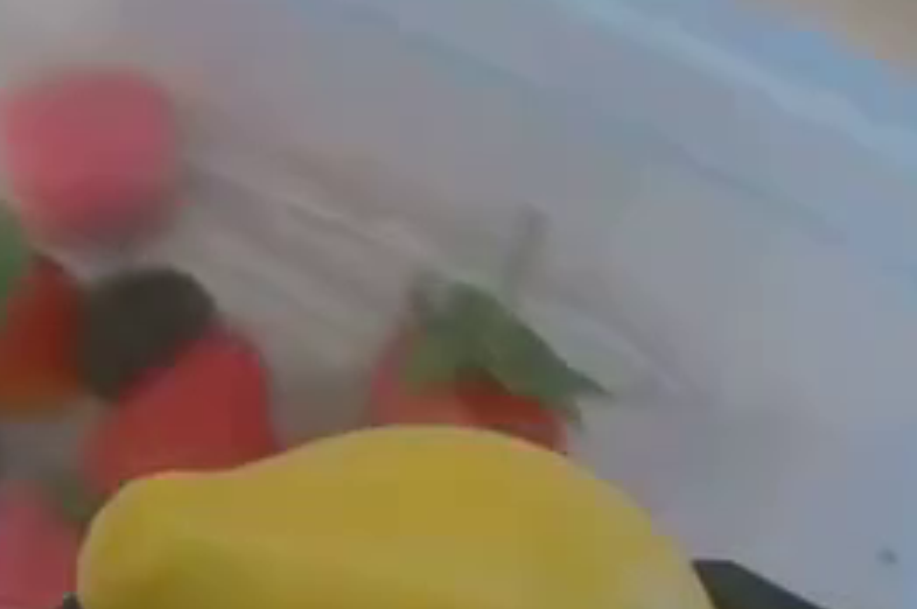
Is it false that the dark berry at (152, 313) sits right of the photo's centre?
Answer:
yes
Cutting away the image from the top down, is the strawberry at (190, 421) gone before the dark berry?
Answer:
no
